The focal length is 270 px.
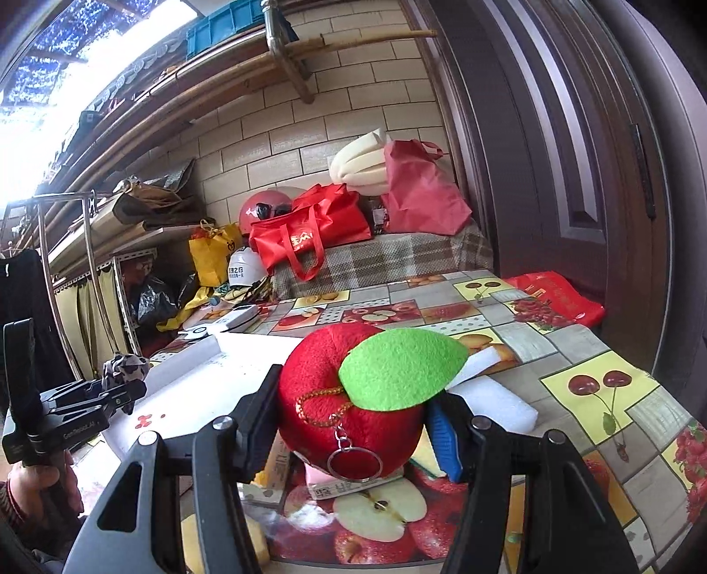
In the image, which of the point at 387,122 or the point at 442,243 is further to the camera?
the point at 387,122

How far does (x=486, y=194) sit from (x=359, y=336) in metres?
0.889

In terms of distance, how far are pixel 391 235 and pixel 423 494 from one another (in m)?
0.804

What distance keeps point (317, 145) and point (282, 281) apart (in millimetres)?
667

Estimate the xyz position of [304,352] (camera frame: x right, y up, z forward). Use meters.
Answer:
(-0.018, -0.021, 0.106)

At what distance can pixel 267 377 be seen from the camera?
0.104 metres

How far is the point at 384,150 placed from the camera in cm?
80.8

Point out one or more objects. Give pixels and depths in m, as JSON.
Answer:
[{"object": "white foam block", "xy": [491, 402], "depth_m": 0.215}, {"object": "green felt leaf", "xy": [397, 370], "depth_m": 0.087}, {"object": "red plush apple", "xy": [348, 415], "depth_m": 0.087}]

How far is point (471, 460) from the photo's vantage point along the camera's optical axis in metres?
0.060

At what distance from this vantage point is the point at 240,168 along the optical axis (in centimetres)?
115.3

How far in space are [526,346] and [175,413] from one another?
1.610 feet

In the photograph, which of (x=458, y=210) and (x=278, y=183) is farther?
(x=278, y=183)

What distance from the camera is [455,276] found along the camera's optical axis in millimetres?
686

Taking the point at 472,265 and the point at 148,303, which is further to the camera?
the point at 148,303

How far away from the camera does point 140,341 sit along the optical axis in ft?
3.261

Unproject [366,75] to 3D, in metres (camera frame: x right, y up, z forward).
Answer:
(0.077, 1.064, 0.972)

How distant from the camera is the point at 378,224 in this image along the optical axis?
1.005 meters

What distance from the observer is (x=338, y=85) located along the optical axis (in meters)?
1.001
